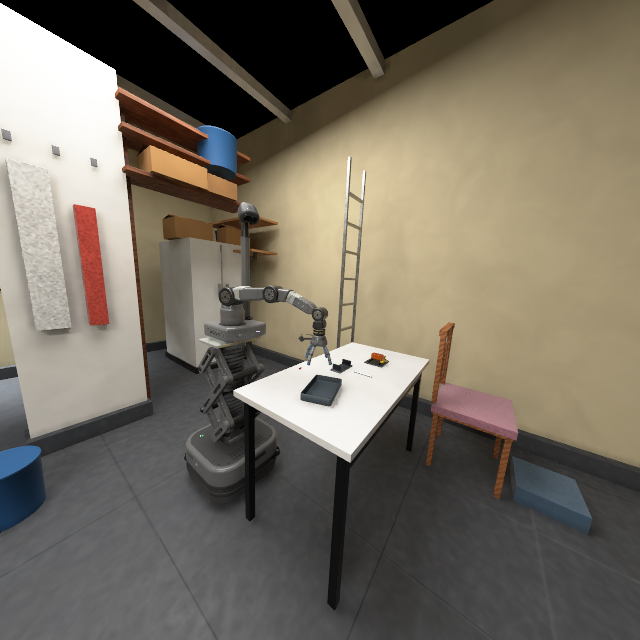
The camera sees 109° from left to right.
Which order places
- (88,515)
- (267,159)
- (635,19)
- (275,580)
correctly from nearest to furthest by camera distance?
(275,580), (88,515), (635,19), (267,159)

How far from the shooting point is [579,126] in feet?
4.88

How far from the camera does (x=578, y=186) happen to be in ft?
4.98

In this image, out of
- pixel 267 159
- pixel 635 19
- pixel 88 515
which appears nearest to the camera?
pixel 88 515

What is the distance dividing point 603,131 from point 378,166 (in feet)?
4.95

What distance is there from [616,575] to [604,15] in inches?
119.78

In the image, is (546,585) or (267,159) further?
(267,159)

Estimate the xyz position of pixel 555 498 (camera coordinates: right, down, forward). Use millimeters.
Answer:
(1316, 997, 1269)

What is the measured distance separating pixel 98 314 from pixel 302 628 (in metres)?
2.07

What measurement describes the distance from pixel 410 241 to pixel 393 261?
0.773ft

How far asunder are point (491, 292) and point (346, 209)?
138.1 cm

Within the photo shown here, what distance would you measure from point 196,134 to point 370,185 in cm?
164.4

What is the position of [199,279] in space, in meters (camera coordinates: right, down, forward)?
(-1.457, -0.490, 2.746)

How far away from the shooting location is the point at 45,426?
1.54 m

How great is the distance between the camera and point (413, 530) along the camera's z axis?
116.4 cm

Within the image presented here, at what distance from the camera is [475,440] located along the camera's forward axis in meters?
1.87

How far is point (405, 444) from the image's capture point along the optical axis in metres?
1.78

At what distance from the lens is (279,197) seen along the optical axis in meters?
3.11

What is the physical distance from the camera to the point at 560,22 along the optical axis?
1.48 metres

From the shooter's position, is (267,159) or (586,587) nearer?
(586,587)

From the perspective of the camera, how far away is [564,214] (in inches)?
61.81

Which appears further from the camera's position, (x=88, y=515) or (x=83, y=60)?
(x=83, y=60)

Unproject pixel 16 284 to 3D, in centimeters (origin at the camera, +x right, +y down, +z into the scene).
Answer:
(-181.9, -21.3, 136.1)
